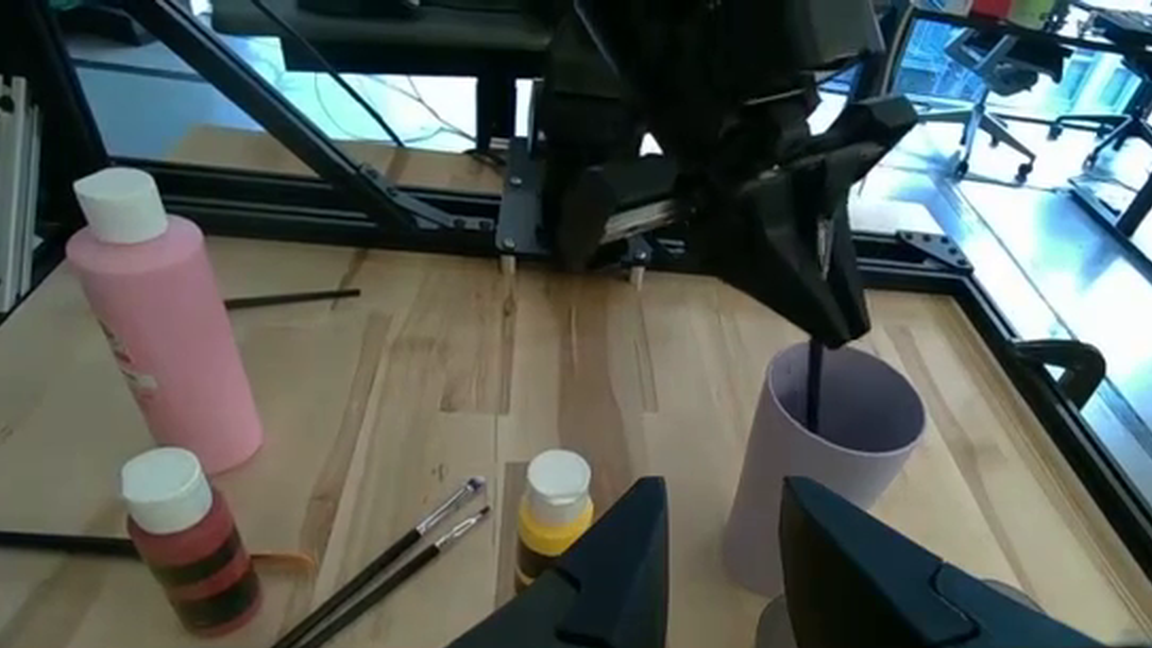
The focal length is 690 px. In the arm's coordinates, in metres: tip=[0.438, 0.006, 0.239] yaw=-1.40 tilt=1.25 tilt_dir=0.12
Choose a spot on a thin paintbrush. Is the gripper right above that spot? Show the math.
Thin paintbrush: pixel (812, 385)
Where the gripper would land: below the image
Error right in the image ≈ 0.078 m
Error up in the image ≈ 0.193 m
Image right, in the arm's axes = (cos(yaw), sin(yaw)) = (cos(-1.40), sin(-1.40)) = (0.170, -0.985)
Image up, in the arm's axes = (-sin(yaw), cos(yaw)) = (0.985, 0.170)
Move = error right × image right + error up × image up = 0.078 × (0.170, -0.985) + 0.193 × (0.985, 0.170) = (0.203, -0.044) m
New position = tip + move = (0.438, 0.006) + (0.203, -0.044) = (0.641, -0.038) m
Length of the move = √(0.203² + (-0.044)²) = 0.208 m
Lined up (within 0.02 m)? 0.208 ≥ 0.02, so no
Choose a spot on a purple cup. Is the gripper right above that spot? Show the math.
Purple cup: pixel (838, 459)
Where the gripper would land: below the image
Error right in the image ≈ 0.078 m
Error up in the image ≈ 0.137 m
Image right, in the arm's axes = (cos(yaw), sin(yaw)) = (cos(-1.40), sin(-1.40)) = (0.170, -0.985)
Image up, in the arm's axes = (-sin(yaw), cos(yaw)) = (0.985, 0.170)
Move = error right × image right + error up × image up = 0.078 × (0.170, -0.985) + 0.137 × (0.985, 0.170) = (0.148, -0.054) m
New position = tip + move = (0.438, 0.006) + (0.148, -0.054) = (0.586, -0.048) m
Length of the move = √(0.148² + (-0.054)²) = 0.158 m
Lined up (within 0.02 m)? 0.158 ≥ 0.02, so no
